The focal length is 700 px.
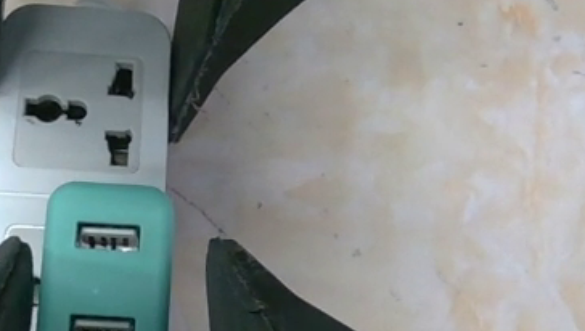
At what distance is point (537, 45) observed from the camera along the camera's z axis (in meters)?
0.268

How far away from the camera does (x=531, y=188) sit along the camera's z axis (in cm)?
25.7

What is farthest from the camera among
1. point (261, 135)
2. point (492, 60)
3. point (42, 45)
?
point (492, 60)

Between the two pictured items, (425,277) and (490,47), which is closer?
(425,277)

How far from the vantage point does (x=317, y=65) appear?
243mm

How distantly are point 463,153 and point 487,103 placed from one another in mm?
21

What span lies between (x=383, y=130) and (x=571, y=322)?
8.7 centimetres

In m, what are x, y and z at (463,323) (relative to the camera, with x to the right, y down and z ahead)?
(0.053, 0.051, 0.241)

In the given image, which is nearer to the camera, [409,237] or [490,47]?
[409,237]

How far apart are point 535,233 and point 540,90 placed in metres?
0.050

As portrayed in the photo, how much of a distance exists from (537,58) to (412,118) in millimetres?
53

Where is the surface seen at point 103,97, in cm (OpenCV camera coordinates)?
(-5.1, -1.9, 18.4)

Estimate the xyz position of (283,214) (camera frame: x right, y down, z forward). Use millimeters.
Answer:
(-4, 16, 230)

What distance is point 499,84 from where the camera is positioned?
0.261 meters

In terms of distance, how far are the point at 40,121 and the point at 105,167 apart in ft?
0.071

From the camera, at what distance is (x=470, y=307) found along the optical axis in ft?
0.798

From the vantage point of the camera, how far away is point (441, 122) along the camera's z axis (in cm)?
25.2

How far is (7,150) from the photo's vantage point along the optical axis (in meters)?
0.172

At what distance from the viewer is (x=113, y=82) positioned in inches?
7.33

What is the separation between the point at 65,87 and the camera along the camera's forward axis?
0.181 m

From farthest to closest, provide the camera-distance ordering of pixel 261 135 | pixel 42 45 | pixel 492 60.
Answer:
1. pixel 492 60
2. pixel 261 135
3. pixel 42 45

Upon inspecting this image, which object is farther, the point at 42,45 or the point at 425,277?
the point at 425,277
